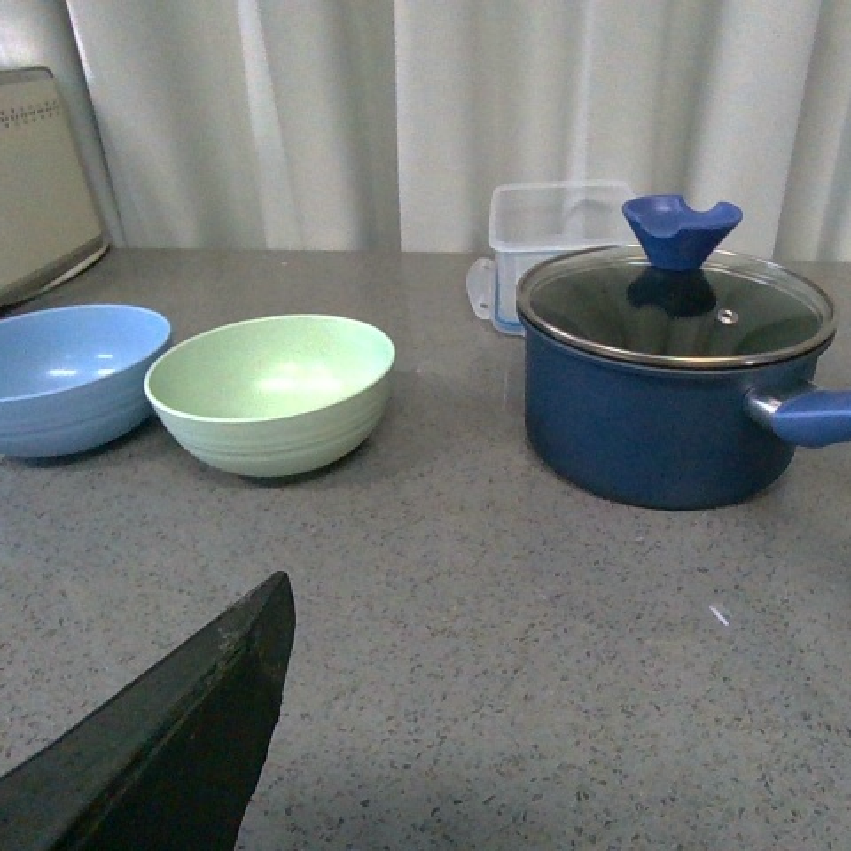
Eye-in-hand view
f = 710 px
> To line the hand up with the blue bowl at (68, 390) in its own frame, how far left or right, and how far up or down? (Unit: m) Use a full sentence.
In the tool frame, pointing the fingers straight at the blue bowl at (68, 390) calls for a shift of 0.239 metres to the left and 0.093 metres down.
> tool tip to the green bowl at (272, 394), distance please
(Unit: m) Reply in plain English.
Distance from the fingertips to the green bowl at (272, 394): 0.378 metres.
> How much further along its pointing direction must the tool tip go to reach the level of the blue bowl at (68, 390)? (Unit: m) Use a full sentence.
The approach-axis offset between the TCP and the blue bowl at (68, 390) is 0.250 metres.
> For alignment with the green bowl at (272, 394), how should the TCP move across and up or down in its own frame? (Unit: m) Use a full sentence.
The sideways and vertical offset from the gripper's axis to the green bowl at (272, 394) is 0.159 metres to the left and 0.129 metres down.
